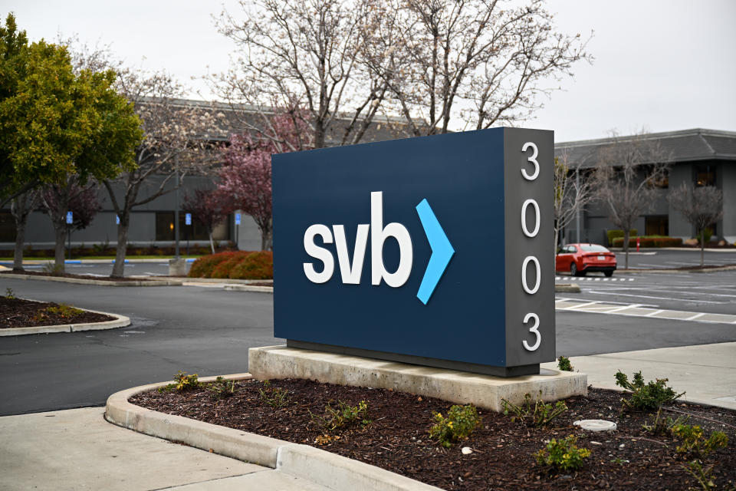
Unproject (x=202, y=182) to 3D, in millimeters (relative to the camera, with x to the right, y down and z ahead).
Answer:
(-13236, -5006, 63656)

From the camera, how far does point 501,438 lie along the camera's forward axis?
593 cm

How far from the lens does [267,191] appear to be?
123 feet

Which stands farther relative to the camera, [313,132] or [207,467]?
[313,132]

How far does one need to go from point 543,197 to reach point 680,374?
4663 mm

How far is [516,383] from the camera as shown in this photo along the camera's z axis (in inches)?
261

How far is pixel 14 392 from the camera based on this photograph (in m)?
9.30

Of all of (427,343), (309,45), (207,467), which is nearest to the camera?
(207,467)

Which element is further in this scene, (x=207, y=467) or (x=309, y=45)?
(x=309, y=45)

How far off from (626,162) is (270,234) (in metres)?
30.1

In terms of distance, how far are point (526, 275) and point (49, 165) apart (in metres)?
13.2

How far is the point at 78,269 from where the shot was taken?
138 feet

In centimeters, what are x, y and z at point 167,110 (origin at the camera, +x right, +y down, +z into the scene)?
(-845, -567, 3350)

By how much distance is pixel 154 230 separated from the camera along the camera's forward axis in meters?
63.2

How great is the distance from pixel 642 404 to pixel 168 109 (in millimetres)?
30001

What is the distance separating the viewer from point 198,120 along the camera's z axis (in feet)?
119

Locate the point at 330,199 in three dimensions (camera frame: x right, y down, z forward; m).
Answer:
(-0.41, -0.49, 8.48)

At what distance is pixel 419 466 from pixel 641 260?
48.3 metres

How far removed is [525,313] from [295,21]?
20382mm

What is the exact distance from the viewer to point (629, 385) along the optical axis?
7086 mm

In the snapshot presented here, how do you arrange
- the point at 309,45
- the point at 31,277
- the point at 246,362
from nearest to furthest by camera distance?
1. the point at 246,362
2. the point at 309,45
3. the point at 31,277

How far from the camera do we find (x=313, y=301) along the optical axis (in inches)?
344

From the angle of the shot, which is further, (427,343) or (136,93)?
(136,93)
